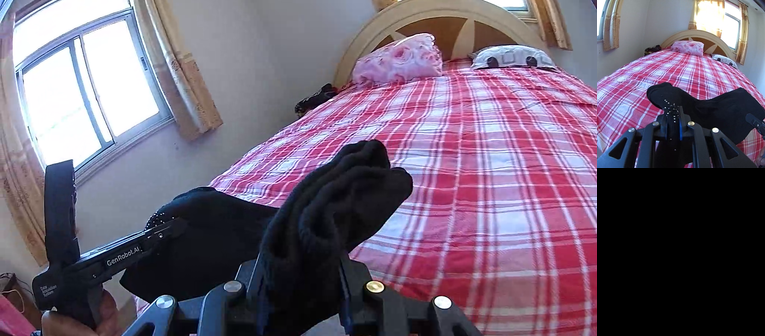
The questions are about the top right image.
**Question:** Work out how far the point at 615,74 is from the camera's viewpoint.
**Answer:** Looking through the camera, the point at 615,74 is about 0.391 m away.

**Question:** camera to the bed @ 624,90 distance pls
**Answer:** The bed @ 624,90 has a depth from the camera of 0.283 m.

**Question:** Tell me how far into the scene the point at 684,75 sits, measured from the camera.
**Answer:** In camera coordinates, the point at 684,75 has a depth of 0.502 m.

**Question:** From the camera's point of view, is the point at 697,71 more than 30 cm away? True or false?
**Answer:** True.

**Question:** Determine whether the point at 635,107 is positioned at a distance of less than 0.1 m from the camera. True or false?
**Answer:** False.

